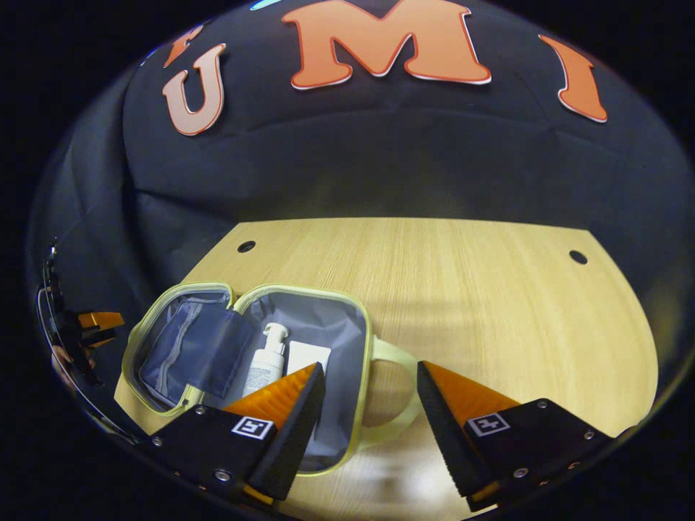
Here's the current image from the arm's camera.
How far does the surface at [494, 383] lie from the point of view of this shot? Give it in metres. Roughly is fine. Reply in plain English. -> The surface at [494, 383] sits 0.23 metres from the camera.
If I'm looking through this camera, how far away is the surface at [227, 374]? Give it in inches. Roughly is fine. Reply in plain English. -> The camera is separated from the surface at [227, 374] by 10 inches.
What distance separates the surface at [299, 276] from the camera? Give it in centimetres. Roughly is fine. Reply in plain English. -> Relative to the camera, the surface at [299, 276] sits at a depth of 47 centimetres.
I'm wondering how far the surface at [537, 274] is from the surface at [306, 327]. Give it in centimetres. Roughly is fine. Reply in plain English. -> Measured in 3D, the distance from the surface at [306, 327] to the surface at [537, 274] is 46 centimetres.
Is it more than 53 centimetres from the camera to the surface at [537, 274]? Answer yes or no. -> No
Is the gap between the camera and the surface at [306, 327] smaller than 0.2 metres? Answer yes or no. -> No
